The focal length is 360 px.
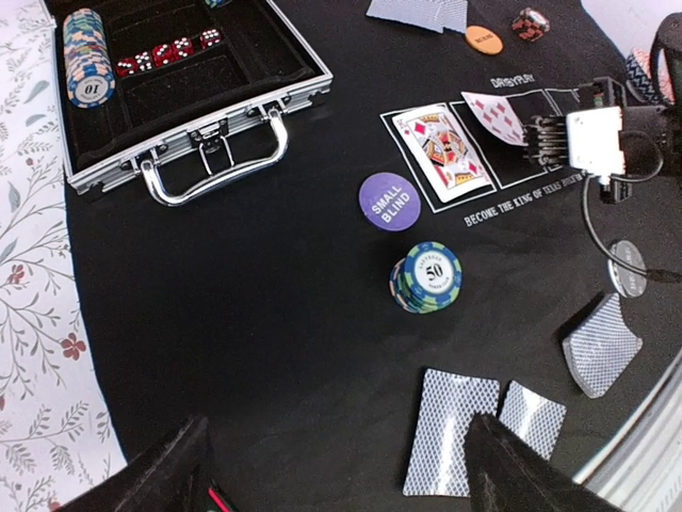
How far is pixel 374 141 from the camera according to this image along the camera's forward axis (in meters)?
0.279

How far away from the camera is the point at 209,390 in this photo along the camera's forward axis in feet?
0.653

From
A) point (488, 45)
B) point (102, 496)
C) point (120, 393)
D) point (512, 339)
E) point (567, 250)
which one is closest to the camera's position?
point (102, 496)

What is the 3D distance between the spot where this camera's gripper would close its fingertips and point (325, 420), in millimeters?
124

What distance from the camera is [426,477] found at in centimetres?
20.1

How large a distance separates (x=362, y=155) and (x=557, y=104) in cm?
27.6

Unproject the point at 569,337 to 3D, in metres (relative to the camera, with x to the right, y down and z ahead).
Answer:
(0.185, 0.069, 0.245)

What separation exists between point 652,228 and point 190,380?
1.650ft

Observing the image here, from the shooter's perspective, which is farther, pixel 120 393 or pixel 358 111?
pixel 358 111

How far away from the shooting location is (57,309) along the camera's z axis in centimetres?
19.3

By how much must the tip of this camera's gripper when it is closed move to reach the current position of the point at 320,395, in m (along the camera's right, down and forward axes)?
(-0.011, 0.036, 0.117)

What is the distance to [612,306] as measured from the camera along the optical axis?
0.859ft

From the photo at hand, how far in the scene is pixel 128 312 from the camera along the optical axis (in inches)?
8.01

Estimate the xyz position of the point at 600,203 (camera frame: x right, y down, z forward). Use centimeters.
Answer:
(27.9, -5.2, 31.6)

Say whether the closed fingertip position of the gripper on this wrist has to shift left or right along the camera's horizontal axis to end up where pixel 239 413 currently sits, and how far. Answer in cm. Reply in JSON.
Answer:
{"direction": "left", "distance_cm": 6.0}

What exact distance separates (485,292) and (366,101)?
0.183m

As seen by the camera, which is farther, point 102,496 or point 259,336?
point 259,336

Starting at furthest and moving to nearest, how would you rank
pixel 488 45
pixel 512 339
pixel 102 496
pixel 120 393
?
1. pixel 488 45
2. pixel 512 339
3. pixel 120 393
4. pixel 102 496

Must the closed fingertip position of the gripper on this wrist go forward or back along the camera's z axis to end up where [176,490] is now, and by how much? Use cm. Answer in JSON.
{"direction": "back", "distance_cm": 2.3}

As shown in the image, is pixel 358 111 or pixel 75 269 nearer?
pixel 75 269

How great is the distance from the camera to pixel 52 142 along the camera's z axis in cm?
22.8

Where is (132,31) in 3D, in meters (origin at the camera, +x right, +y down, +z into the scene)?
(-0.197, -0.210, 0.265)

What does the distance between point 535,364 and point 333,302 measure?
16.5 cm

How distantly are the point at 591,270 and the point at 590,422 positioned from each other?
0.458ft

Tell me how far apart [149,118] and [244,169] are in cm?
9.1

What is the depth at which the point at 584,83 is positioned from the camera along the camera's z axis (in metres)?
0.393

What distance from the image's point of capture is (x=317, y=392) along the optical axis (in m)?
0.211
